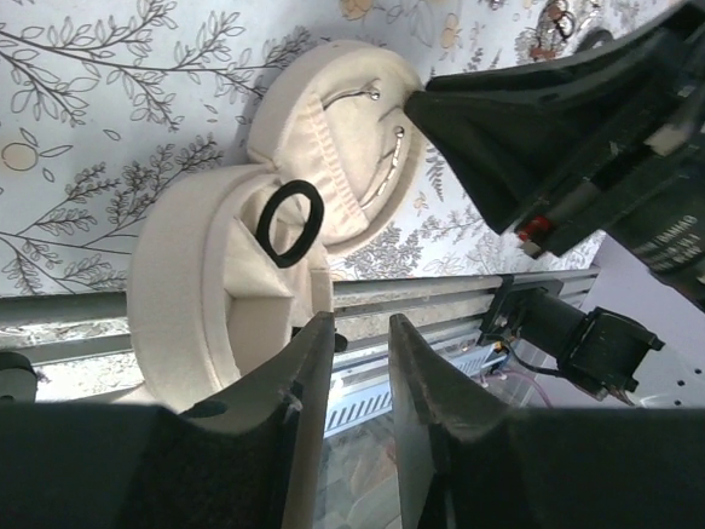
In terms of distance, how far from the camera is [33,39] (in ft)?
0.444

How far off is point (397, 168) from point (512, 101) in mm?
78

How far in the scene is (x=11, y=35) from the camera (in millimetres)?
132

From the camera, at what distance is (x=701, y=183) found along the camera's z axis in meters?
0.161

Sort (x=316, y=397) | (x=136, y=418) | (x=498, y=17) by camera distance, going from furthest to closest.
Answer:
(x=498, y=17)
(x=316, y=397)
(x=136, y=418)

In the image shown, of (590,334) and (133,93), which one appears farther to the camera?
(590,334)

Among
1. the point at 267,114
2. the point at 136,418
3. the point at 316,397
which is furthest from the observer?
the point at 267,114

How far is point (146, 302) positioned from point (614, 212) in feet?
0.546

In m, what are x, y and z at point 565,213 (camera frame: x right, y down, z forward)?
(0.089, -0.021, 0.193)

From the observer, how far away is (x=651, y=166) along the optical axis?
0.498 ft

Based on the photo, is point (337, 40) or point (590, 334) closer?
point (337, 40)

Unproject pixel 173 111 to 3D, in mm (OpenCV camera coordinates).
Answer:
(-65, -55, 172)

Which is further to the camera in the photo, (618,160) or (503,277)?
(503,277)

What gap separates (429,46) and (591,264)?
0.637m

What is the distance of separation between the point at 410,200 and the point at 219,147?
0.471 ft

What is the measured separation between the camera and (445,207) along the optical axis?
1.106ft

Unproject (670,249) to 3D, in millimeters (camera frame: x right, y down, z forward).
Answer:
(121, -6, 174)

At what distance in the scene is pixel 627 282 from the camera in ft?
2.533

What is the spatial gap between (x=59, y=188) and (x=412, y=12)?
0.578 ft

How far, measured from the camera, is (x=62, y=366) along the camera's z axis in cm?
18.7

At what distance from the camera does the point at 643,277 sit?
2.478ft

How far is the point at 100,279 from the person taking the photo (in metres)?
0.182

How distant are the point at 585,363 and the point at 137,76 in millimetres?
476
